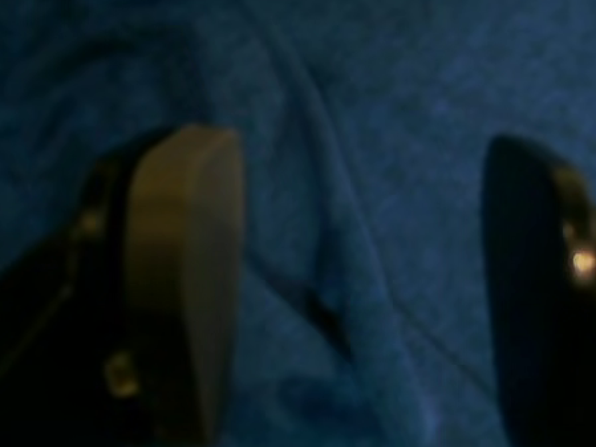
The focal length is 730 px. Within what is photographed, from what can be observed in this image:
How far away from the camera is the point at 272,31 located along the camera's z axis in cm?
21.7

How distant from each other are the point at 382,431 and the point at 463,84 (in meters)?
0.10

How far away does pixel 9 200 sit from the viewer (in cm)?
22.6

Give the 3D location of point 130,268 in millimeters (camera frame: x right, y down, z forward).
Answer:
(-19, 5, 86)

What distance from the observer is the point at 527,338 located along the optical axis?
96 mm

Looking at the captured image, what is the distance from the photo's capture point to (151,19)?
0.22m

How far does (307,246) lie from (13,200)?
90mm

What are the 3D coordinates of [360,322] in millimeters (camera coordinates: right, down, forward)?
(19, 29, 211)

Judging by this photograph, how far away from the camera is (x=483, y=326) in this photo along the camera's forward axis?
0.21 m

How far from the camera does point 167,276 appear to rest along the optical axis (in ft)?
0.28

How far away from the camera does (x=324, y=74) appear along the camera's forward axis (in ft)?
0.70

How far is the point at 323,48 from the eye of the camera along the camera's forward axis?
21.4 centimetres

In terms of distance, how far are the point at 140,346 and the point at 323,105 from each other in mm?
136

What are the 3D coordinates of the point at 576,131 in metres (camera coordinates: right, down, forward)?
(0.080, -0.026, 0.204)

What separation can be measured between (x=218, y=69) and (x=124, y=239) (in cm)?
14.0

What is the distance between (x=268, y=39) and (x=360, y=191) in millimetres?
52

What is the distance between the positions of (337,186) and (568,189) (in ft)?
0.42

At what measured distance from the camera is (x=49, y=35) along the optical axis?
0.23 m
